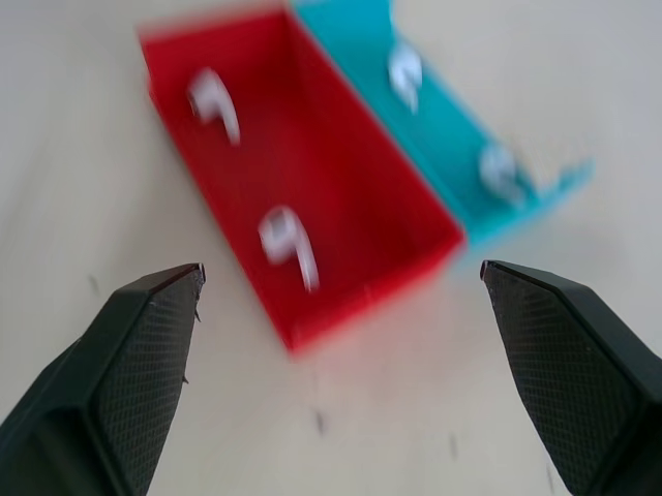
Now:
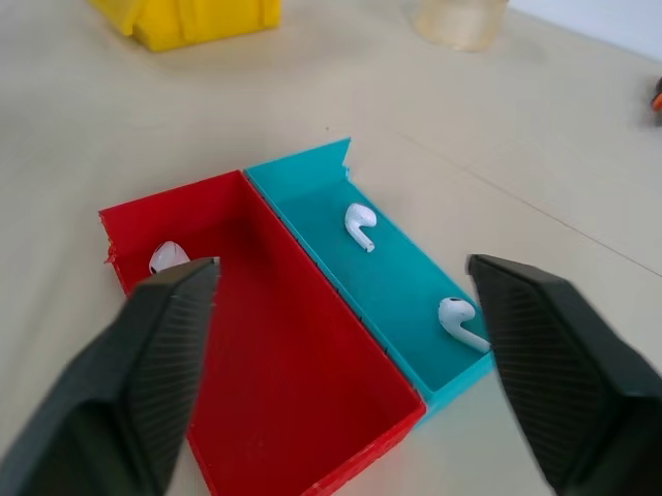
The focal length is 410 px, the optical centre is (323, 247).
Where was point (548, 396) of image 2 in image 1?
on the gripper
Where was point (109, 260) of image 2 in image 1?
[148, 109]
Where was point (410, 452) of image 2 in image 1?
[450, 293]
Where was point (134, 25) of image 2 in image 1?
out of view
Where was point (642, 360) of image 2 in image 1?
on the gripper
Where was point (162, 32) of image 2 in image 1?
out of view
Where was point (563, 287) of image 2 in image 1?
on the gripper
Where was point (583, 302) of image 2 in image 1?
on the gripper
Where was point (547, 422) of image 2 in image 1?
on the gripper
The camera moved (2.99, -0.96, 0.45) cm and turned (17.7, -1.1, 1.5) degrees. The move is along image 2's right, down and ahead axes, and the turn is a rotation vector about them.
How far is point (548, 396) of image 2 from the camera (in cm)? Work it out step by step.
Match in image 1: it moves with the camera, so can't triangulate
Estimated depth ≈ 6.8 cm
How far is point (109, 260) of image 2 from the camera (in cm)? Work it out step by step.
Match in image 1: (148, 109)
Lens distortion: small
Corrected for the turn = (148, 109) rotated by (-17.7, 1.1, -1.5) degrees = (164, 245)
Parallax in x = 164 - 109 = 55 px
Pixels from centre = 164 - 323 = -159 px
Depth = (focal length × move right - pixels from centre × move ahead) / parallax = (410 × 2.99 - (-159) × 0.45) / 55 = (1225.9 - (-71.55)) / 55 = 1297.45 / 55 = 23.6 cm
